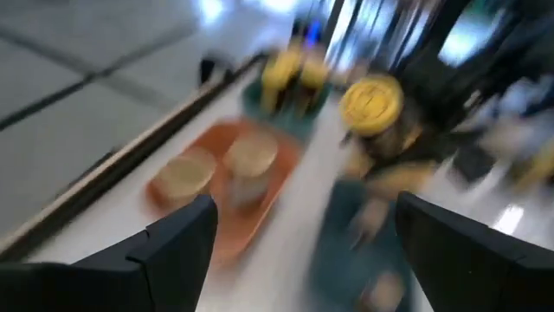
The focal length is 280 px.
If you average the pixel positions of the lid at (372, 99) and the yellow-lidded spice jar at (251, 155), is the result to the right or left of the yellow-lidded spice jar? right
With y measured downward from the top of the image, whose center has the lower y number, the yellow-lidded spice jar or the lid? the lid
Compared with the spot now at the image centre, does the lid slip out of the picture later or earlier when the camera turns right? later
